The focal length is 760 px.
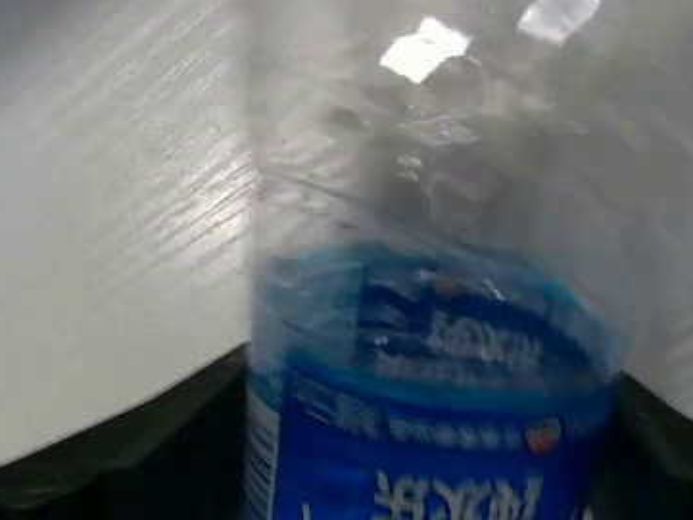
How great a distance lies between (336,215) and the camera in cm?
15.2

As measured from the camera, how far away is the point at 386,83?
0.467 feet

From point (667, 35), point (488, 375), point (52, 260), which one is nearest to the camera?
point (488, 375)

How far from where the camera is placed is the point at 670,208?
0.14m

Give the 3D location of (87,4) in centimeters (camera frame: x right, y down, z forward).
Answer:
(-4.9, -4.9, 15.3)

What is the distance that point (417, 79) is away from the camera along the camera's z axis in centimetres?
14.1

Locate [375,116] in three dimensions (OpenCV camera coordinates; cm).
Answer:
(0.6, -2.7, 14.5)

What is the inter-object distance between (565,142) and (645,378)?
5.1 cm

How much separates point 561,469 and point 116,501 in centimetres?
6.0

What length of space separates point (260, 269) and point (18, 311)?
5.8 cm

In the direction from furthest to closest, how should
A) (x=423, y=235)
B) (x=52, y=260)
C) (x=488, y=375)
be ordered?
(x=52, y=260)
(x=423, y=235)
(x=488, y=375)

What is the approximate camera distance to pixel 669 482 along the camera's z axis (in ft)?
0.27

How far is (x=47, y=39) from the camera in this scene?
15.7 cm

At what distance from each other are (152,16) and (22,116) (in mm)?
36

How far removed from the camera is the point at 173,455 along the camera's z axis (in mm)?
104

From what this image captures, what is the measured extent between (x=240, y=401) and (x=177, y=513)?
0.101 feet

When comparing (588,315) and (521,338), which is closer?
(521,338)

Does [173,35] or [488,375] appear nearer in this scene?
[488,375]

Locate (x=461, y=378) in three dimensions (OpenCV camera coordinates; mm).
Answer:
(16, 16, 103)

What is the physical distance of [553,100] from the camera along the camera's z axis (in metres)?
0.14

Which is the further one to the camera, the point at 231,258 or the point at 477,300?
the point at 231,258

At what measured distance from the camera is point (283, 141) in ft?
0.49

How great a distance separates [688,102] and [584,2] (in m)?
0.03
